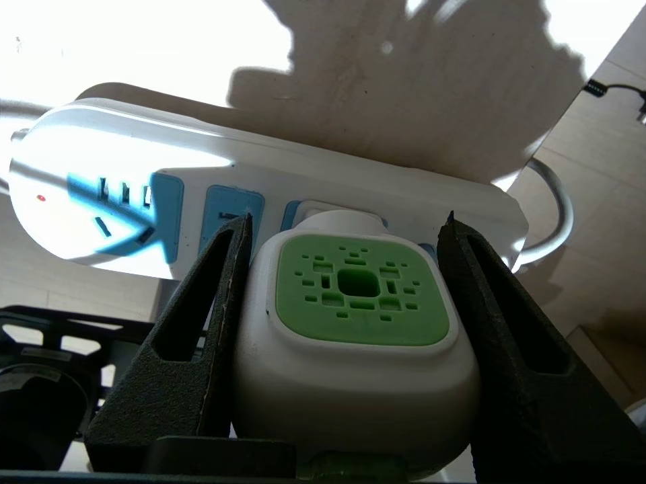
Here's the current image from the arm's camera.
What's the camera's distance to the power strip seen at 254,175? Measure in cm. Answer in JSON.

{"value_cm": 15.5}

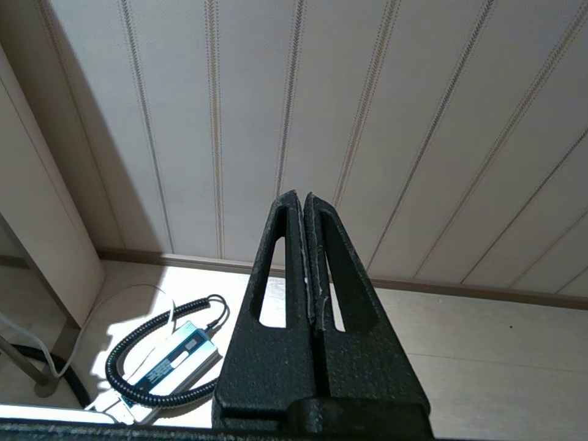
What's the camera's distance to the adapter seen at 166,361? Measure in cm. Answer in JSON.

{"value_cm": 61.8}

